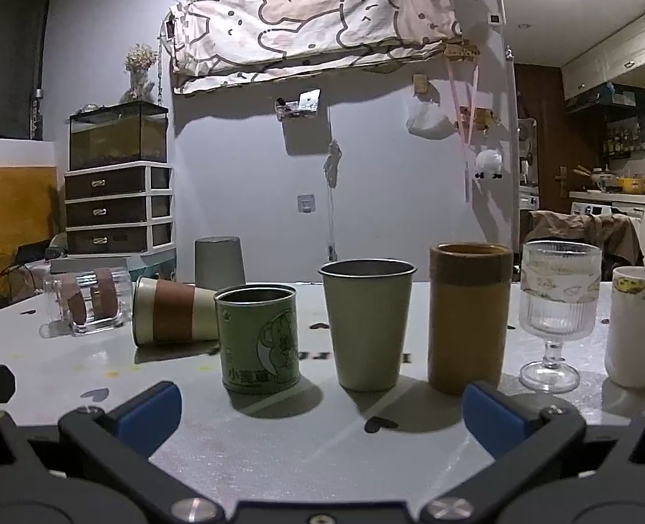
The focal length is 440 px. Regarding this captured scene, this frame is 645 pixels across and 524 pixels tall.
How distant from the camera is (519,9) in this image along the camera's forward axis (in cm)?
202.8

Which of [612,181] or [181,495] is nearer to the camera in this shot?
[181,495]

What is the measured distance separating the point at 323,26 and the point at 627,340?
1.28 m

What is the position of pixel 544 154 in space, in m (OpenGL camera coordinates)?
(1.786, 0.883, -3.126)

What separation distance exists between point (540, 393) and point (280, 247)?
45.58 inches

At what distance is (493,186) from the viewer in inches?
50.58

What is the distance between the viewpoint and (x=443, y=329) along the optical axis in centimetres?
34.8

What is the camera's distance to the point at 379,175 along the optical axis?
4.412 feet

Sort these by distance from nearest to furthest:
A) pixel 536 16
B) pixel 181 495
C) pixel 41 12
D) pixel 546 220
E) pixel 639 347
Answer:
pixel 181 495 < pixel 639 347 < pixel 546 220 < pixel 41 12 < pixel 536 16

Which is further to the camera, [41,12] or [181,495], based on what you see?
[41,12]

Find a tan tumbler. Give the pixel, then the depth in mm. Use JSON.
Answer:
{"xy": [470, 318], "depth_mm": 331}

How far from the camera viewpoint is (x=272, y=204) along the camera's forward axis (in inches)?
55.63

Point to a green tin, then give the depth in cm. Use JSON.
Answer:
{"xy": [257, 345], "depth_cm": 35.7}

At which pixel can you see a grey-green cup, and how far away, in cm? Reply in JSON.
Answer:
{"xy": [366, 323], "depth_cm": 34.6}

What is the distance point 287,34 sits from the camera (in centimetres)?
127.6

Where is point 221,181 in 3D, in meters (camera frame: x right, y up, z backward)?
(-0.338, 0.271, -1.426)

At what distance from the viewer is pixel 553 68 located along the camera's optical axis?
300.4 centimetres

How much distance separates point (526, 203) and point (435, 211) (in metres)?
2.21

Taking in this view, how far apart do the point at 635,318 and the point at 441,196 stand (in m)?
1.06

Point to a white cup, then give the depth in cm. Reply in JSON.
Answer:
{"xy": [638, 323], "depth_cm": 29.2}

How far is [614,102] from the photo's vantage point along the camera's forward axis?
93.02 inches

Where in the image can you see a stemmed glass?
(553, 314)
